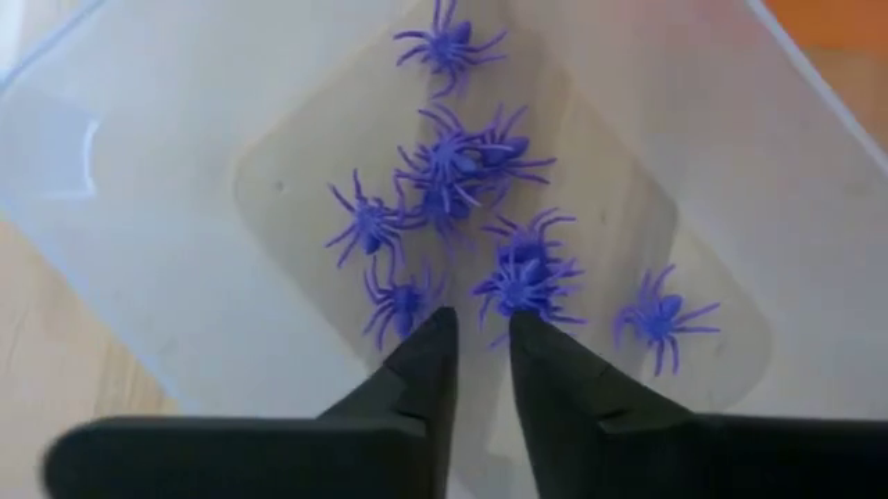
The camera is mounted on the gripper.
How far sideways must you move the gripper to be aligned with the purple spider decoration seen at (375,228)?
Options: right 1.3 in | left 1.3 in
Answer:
left 1.3 in
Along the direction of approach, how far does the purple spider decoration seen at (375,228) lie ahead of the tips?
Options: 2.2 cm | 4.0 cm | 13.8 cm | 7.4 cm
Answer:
4.0 cm
